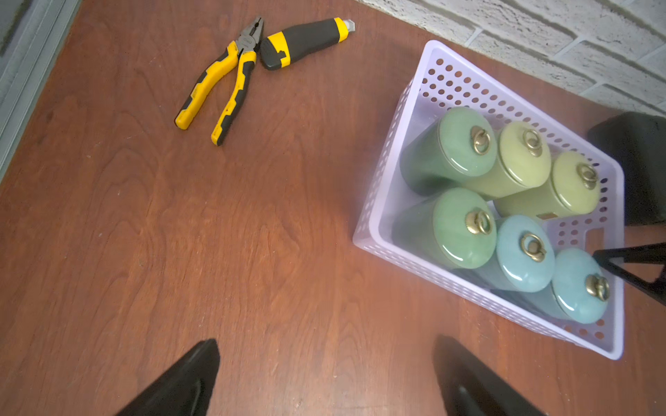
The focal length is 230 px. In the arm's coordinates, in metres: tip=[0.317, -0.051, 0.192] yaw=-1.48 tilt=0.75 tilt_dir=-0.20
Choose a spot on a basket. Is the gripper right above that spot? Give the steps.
Basket: pixel (447, 84)
Where the gripper would land: (287, 298)
Offset right in the picture ~ 0.206 m
Offset up in the picture ~ 0.267 m
Picture right, in the arm's axes = (cos(yaw), sin(yaw)) = (cos(-1.48), sin(-1.48)) = (0.091, -0.996)
Picture up, in the arm's axes = (-sin(yaw), cos(yaw)) = (0.996, 0.091)
Move = offset right * picture right + offset up * picture up = 0.206 * (0.091, -0.996) + 0.267 * (0.996, 0.091) = (0.285, -0.181) m
Target = tip + move = (0.317, -0.051) + (0.285, -0.181) = (0.602, -0.232) m
Distance to move = sqrt(0.285**2 + (-0.181)**2) = 0.338 m
Lined up (within 0.02 m)? 0.338 >= 0.02, so no
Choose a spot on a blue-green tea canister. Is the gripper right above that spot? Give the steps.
Blue-green tea canister: pixel (519, 269)
Where the gripper would land: (287, 298)
Offset right in the picture ~ 0.229 m
Offset up in the picture ~ 0.029 m
Picture right, in the arm's axes = (cos(yaw), sin(yaw)) = (cos(-1.48), sin(-1.48)) = (0.091, -0.996)
Picture up, in the arm's axes = (-sin(yaw), cos(yaw)) = (0.996, 0.091)
Move = offset right * picture right + offset up * picture up = 0.229 * (0.091, -0.996) + 0.029 * (0.996, 0.091) = (0.050, -0.225) m
Target = tip + move = (0.317, -0.051) + (0.050, -0.225) = (0.367, -0.276) m
Distance to move = sqrt(0.050**2 + (-0.225)**2) = 0.230 m
Lined up (within 0.02 m)? 0.230 >= 0.02, so no
